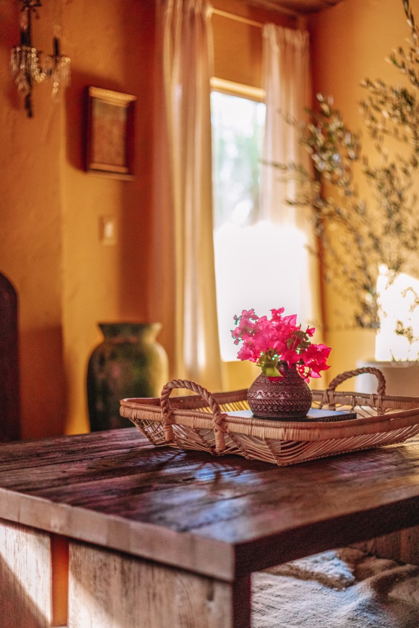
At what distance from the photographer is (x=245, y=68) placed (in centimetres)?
472

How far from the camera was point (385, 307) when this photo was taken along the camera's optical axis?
4.24 metres

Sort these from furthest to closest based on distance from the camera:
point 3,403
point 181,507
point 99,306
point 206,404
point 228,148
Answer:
point 228,148, point 99,306, point 3,403, point 206,404, point 181,507

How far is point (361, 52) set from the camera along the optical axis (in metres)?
4.76

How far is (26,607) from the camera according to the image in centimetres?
144

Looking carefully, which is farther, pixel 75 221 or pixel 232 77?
pixel 232 77

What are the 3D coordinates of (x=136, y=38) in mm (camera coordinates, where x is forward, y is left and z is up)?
(4160, 418, 1583)

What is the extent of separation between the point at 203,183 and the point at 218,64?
879 millimetres

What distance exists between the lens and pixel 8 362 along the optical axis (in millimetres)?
3373

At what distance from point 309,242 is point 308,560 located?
2934 millimetres

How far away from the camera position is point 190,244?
415 centimetres

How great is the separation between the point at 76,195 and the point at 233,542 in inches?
122

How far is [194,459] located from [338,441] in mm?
348

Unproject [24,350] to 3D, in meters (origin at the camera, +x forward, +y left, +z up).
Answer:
(3.54, 0.91, -0.18)

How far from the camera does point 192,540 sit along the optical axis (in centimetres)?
109

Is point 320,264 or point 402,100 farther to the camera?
point 320,264

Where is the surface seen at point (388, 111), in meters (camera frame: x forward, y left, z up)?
(3.98, -0.98, 1.11)

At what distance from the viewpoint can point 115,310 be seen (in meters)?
4.04

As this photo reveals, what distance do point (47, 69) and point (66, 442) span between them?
2125mm

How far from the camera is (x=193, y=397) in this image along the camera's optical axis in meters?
2.28

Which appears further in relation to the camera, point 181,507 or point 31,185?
point 31,185

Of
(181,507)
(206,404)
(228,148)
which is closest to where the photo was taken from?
(181,507)

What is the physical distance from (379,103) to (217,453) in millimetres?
3044
